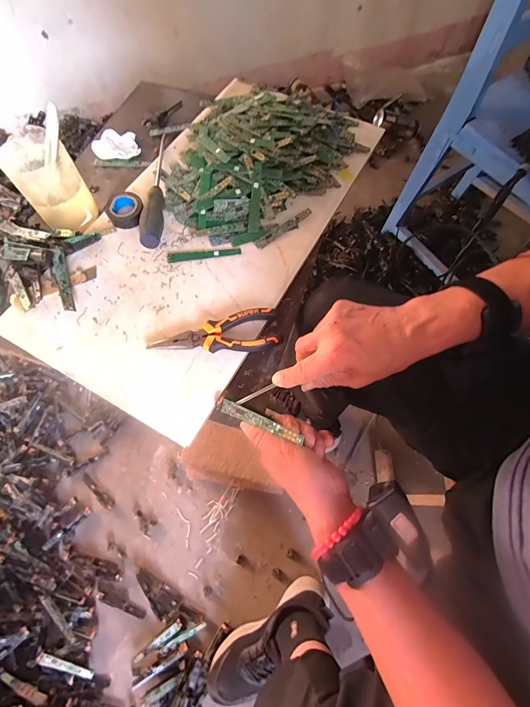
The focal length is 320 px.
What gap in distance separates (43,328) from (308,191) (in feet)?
1.32

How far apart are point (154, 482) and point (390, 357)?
64.4 cm

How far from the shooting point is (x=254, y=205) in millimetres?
450

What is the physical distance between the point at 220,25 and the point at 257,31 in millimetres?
105

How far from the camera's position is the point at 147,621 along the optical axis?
62.9cm

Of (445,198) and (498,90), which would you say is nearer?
(498,90)

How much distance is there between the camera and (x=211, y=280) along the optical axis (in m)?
0.43

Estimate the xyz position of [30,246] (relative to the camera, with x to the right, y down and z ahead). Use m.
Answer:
(-0.282, -0.128, 0.387)

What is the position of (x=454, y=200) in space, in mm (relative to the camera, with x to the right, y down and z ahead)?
(526, -422, 890)

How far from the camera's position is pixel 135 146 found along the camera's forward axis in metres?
0.52

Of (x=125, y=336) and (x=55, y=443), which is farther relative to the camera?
(x=55, y=443)

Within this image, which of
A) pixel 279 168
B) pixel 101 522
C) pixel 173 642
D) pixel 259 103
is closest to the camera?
pixel 279 168

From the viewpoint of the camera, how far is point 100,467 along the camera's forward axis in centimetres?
73.7

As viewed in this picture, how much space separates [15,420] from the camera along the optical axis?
0.74m

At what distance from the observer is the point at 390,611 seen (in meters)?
0.26

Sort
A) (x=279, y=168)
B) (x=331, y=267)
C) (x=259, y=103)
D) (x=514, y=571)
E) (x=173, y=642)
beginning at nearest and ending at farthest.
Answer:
(x=514, y=571)
(x=279, y=168)
(x=259, y=103)
(x=173, y=642)
(x=331, y=267)

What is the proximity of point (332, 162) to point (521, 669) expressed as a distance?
0.62 metres

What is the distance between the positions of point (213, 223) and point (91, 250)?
0.554ft

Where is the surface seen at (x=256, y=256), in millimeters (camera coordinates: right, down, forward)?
(-11, -133, 440)

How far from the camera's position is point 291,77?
1027mm

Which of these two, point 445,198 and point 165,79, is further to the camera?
point 165,79

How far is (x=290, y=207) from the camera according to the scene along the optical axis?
47.3cm

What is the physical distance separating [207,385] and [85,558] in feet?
1.84
